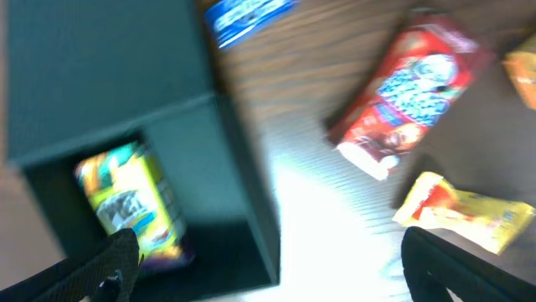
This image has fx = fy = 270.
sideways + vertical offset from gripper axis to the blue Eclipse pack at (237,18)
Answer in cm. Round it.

You'd move 3 cm left and 8 cm up.

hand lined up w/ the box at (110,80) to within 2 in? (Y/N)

N

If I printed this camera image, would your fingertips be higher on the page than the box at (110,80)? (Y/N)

N.

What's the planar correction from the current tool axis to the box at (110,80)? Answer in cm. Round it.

The gripper should go 14 cm left and 3 cm up.

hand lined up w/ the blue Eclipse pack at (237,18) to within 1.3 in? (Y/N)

N

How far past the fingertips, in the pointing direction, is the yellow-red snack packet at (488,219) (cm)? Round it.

Estimated 15 cm.

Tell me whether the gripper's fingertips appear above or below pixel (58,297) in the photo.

The gripper's fingertips appear above pixel (58,297) in the photo.

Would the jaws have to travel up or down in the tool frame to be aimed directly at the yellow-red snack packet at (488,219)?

Go down.

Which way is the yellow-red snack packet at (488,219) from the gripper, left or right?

My answer: right.

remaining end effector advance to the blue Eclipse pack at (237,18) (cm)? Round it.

About 21 cm, forward only.

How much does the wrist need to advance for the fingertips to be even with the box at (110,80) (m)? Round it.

0.17 m from the fingertips.

